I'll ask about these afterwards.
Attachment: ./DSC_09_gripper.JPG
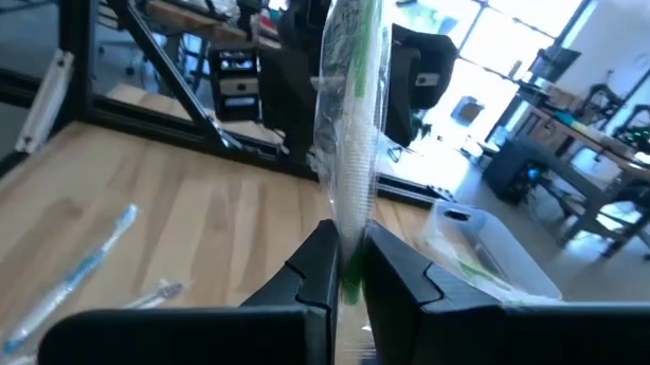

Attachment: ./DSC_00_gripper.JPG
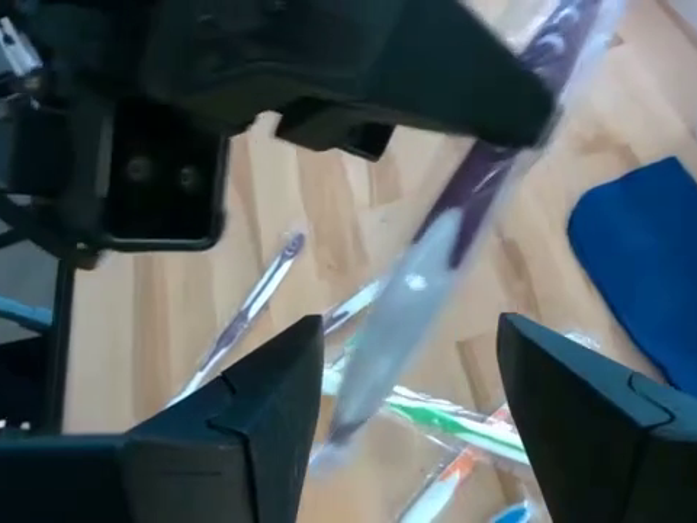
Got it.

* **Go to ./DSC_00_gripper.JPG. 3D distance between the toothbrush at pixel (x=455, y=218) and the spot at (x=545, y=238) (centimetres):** 26.7
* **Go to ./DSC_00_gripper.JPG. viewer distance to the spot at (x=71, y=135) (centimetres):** 12.0
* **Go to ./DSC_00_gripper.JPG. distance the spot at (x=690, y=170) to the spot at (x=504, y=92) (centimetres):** 32.5
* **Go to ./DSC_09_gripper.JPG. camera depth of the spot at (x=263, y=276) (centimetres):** 42.2
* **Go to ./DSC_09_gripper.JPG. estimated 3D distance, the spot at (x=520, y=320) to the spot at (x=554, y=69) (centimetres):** 447.9
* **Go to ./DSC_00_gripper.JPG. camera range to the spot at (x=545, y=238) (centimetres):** 33.9
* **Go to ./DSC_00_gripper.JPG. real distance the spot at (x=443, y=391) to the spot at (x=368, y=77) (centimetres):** 26.1
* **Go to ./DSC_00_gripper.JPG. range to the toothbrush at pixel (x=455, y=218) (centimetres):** 10.2
